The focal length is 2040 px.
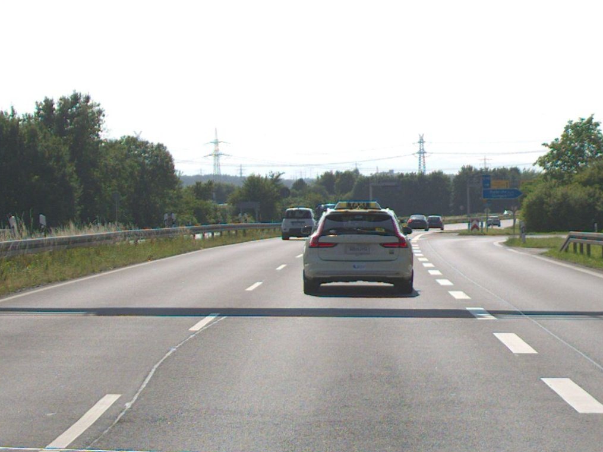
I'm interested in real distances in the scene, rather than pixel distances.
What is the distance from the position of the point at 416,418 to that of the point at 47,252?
1124 inches

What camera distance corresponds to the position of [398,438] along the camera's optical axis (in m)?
13.3

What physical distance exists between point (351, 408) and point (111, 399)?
6.26ft

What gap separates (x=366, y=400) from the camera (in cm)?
1582

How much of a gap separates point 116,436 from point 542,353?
7.96m

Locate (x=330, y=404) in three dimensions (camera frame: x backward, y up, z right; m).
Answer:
(-15.41, -1.34, 0.22)

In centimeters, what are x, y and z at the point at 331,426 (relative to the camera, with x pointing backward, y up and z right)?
(-1402, -137, 21)

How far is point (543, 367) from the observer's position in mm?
18956

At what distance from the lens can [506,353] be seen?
20.7m

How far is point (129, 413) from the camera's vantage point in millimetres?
14837

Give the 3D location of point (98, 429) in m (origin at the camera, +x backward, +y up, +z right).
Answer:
(-13.91, -1.38, -1.38)

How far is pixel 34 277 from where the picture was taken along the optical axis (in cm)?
3681

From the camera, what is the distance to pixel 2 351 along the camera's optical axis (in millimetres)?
20498

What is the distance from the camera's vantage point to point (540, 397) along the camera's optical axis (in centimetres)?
1609

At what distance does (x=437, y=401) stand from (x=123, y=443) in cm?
348

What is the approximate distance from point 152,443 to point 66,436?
0.70 metres

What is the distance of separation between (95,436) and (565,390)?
189 inches

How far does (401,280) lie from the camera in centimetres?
3331
